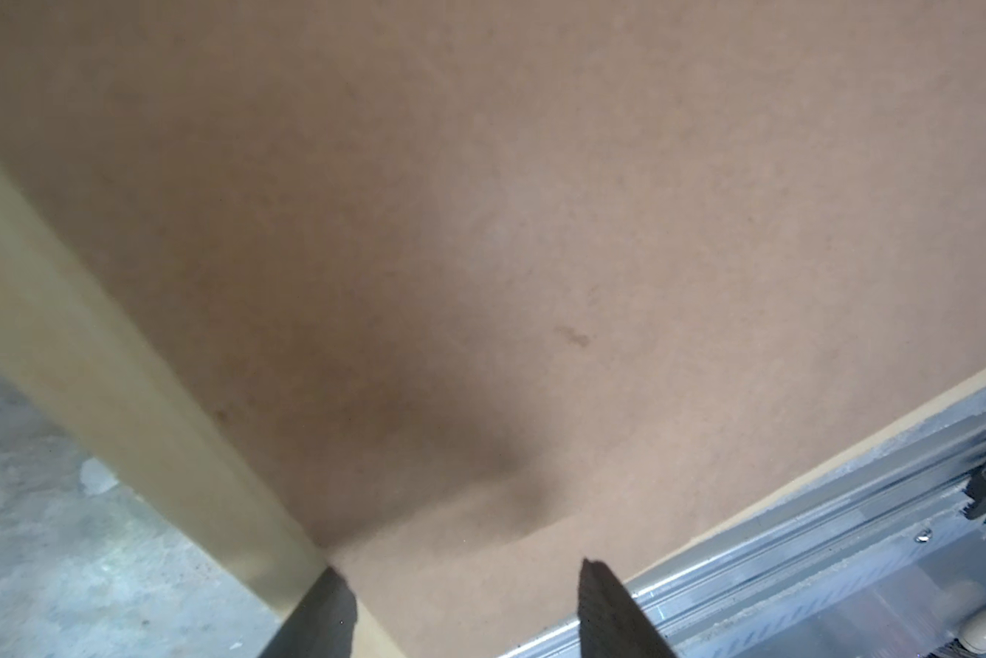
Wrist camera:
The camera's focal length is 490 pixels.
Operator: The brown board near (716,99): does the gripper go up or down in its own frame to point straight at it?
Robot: Shift up.
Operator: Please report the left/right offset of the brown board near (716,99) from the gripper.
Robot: Just about 36 mm to the right.
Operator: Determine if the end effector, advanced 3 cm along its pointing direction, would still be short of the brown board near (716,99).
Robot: No
